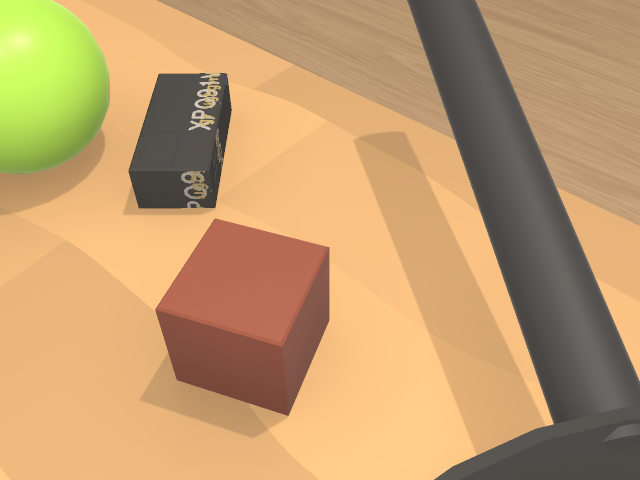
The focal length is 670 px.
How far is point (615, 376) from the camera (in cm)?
15.3
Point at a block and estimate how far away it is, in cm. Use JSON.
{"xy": [247, 314], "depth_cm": 17.8}
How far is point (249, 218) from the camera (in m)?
0.26
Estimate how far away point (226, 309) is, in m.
0.18
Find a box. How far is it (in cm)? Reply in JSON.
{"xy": [182, 142], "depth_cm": 25.5}
